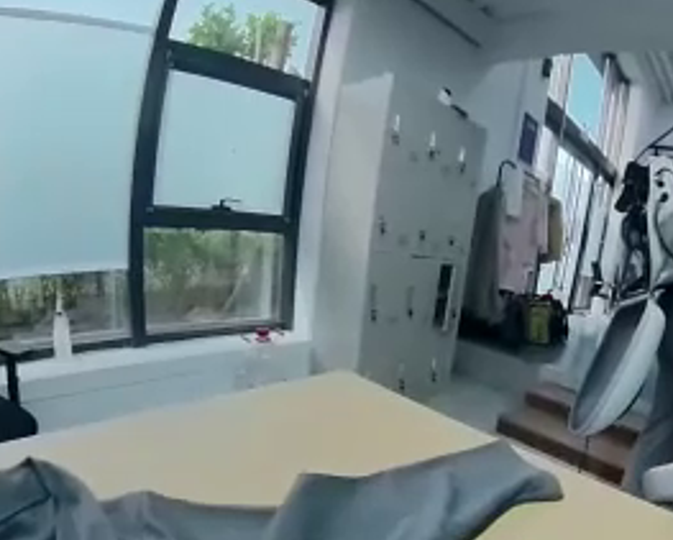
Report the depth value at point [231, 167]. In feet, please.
7.6 ft.
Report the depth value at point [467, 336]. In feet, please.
9.6 ft.
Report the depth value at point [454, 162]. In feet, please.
7.3 ft.
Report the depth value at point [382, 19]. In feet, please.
7.6 ft.
